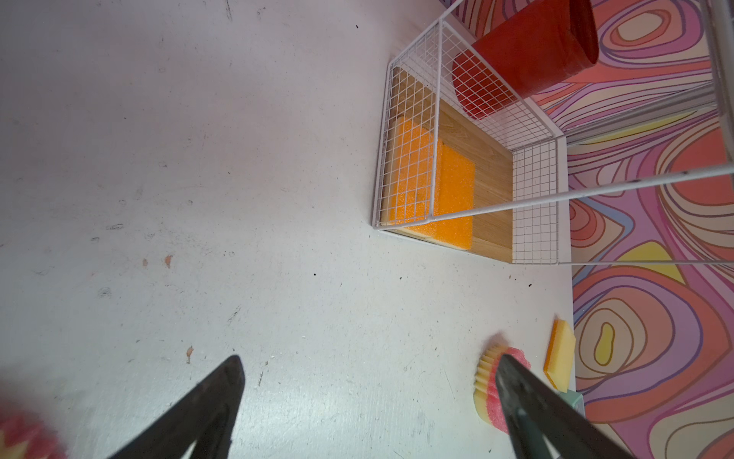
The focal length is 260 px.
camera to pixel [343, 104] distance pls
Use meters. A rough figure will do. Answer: approximately 0.28 m
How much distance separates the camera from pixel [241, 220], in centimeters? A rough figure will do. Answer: approximately 21 cm
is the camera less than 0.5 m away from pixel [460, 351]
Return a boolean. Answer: true
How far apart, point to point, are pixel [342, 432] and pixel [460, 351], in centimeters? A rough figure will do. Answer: approximately 19 cm
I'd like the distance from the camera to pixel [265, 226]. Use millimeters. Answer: approximately 220 mm
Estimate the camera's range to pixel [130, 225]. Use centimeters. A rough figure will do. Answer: approximately 17 cm
